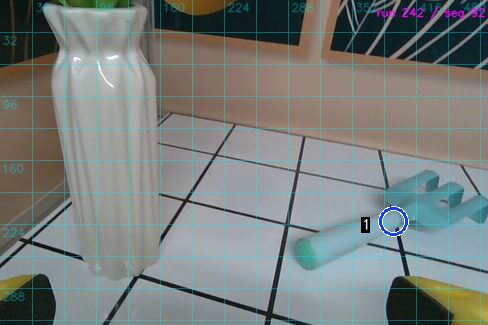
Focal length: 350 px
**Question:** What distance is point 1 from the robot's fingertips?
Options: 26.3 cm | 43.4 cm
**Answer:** 26.3 cm

